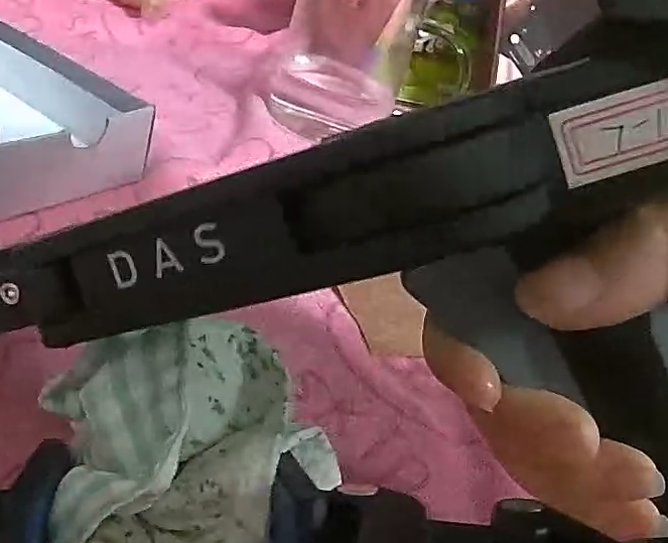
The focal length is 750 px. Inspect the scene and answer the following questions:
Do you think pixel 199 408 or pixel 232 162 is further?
pixel 232 162

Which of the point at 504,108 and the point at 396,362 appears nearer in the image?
the point at 504,108

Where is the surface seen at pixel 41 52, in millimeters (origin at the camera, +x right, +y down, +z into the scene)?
(-135, -105, 326)

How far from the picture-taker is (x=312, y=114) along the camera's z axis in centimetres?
41.1

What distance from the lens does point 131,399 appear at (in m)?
0.133

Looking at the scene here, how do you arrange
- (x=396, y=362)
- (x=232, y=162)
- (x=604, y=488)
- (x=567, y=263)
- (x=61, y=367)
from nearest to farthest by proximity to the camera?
(x=567, y=263) → (x=604, y=488) → (x=61, y=367) → (x=396, y=362) → (x=232, y=162)

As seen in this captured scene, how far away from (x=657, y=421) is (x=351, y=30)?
14.86 inches

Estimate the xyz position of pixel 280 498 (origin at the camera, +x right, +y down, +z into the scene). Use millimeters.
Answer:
(-8, 35, 114)

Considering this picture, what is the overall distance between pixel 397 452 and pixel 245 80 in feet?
1.006

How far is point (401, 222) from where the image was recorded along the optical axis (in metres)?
0.102

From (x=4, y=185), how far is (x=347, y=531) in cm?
19.9

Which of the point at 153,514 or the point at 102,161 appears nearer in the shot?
the point at 153,514

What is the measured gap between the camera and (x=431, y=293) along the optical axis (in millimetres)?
161

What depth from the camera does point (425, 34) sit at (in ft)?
1.607

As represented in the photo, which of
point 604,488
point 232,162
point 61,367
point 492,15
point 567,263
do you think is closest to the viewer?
point 567,263

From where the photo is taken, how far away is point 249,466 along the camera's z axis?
0.416 feet

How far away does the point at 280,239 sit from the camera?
0.332 feet

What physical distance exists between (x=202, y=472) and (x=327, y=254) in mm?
49

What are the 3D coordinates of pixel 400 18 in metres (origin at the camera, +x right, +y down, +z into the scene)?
(0.048, -0.161, 0.467)

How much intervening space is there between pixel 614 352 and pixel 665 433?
2.3 cm

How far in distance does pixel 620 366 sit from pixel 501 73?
0.358 metres

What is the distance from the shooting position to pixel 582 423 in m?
0.153

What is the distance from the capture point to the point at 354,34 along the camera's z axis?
471mm
